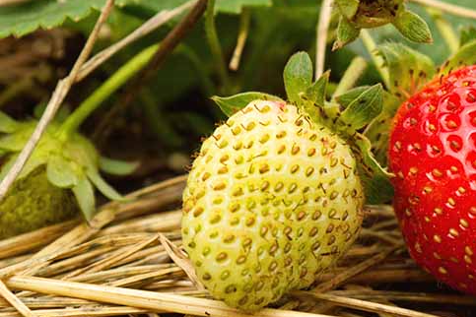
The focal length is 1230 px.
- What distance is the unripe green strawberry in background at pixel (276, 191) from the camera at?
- 15.2 cm
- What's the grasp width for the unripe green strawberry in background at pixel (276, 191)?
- 2.2 cm
